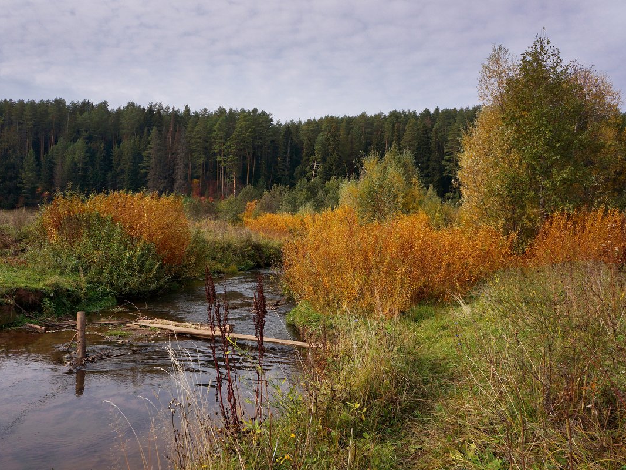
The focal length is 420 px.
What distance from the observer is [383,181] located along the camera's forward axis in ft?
71.5

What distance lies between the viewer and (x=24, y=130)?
66.0 metres

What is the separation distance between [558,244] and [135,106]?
8310 cm

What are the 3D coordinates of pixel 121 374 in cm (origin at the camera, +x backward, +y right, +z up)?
(-695, -320, -233)

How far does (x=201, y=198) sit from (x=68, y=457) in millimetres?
41746

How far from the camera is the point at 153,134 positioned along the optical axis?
197 ft

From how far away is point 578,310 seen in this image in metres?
4.68

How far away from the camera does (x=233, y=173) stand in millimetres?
59218

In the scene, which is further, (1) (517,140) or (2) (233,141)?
(2) (233,141)

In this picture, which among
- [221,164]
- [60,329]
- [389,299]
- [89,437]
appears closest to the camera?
[89,437]

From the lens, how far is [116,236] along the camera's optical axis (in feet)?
43.8

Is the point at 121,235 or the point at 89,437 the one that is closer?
the point at 89,437

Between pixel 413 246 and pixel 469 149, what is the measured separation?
8.77m

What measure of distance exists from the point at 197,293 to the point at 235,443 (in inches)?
460

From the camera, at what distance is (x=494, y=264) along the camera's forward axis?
407 inches

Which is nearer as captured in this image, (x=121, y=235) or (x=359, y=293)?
(x=359, y=293)

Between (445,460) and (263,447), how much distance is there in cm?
145

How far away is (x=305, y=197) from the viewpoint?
1750 inches

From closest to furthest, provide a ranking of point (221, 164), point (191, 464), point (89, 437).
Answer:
point (191, 464), point (89, 437), point (221, 164)

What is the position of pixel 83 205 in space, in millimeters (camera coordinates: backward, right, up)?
(-14086, -7806, 988)

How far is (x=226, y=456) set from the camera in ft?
10.3

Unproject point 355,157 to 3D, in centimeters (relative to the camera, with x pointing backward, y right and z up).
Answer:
(-6314, 640, 1167)

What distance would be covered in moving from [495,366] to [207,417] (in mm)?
2724
